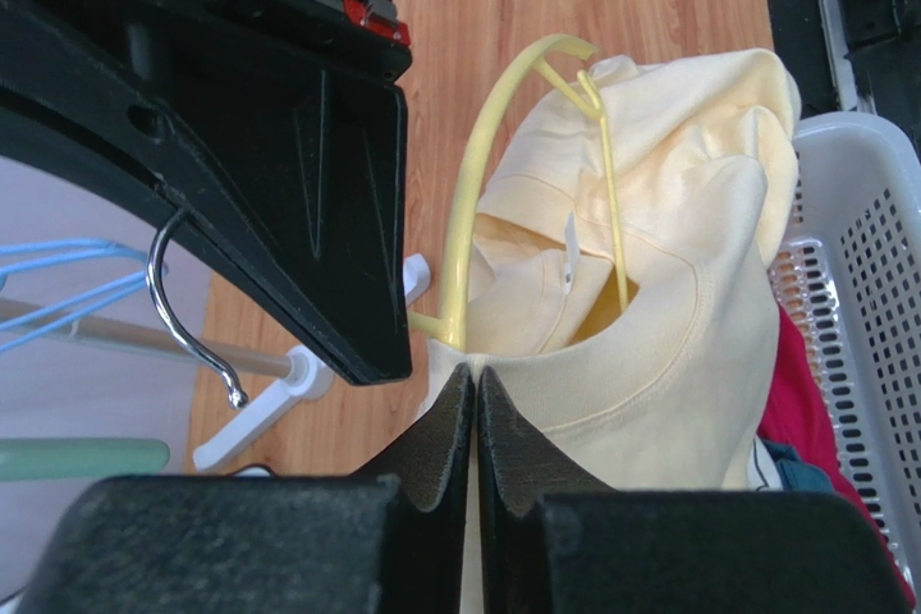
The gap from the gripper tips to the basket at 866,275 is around 33.5 cm.
